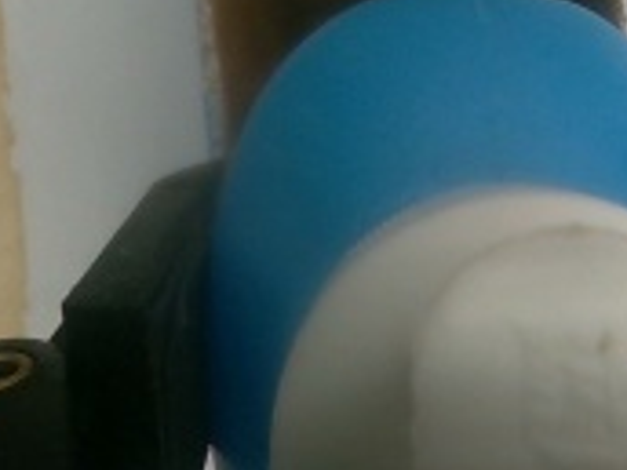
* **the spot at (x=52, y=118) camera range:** 379 mm
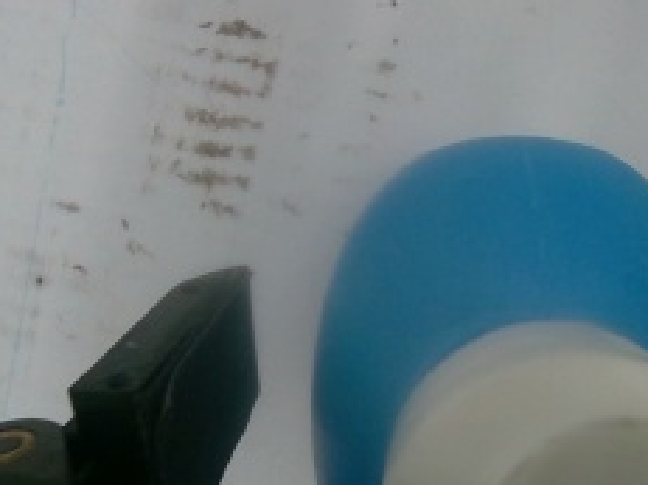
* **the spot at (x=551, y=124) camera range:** 218 mm
